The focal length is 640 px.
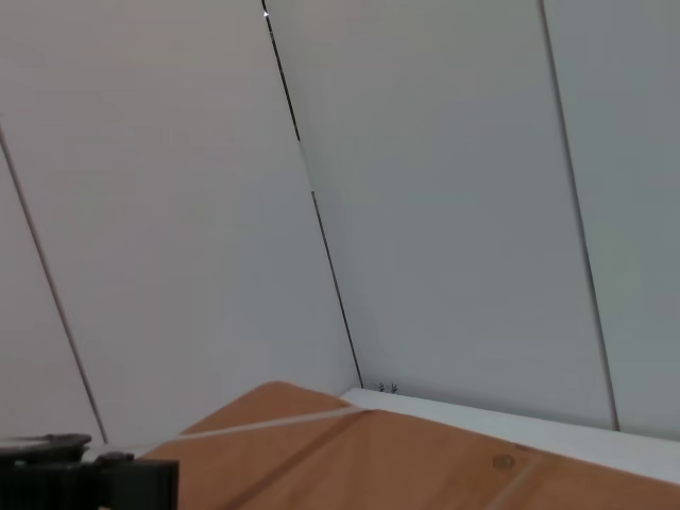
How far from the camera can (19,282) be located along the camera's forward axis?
0.66m

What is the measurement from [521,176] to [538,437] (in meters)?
0.31

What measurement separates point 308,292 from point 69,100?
1.361ft

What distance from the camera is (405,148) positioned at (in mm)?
818

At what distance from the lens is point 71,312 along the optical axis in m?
0.70

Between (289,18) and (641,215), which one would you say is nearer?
(641,215)

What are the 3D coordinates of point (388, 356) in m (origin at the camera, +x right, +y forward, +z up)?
(0.062, 0.967, -0.151)

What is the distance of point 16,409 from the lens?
662 mm

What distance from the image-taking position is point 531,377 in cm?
80.1

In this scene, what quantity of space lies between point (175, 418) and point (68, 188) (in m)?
0.30

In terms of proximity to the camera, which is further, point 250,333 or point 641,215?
point 250,333

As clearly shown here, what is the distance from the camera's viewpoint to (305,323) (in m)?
0.95

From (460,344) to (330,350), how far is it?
0.22 meters

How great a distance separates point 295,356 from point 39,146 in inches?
17.46

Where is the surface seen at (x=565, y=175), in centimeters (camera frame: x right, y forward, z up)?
(23.1, 68.4, 8.5)

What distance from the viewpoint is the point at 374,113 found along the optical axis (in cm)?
83.4

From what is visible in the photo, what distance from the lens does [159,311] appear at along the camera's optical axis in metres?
0.78

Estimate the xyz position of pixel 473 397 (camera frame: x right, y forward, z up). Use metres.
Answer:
(0.171, 0.878, -0.192)

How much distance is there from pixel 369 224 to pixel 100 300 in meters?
0.37

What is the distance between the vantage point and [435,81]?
2.481 feet
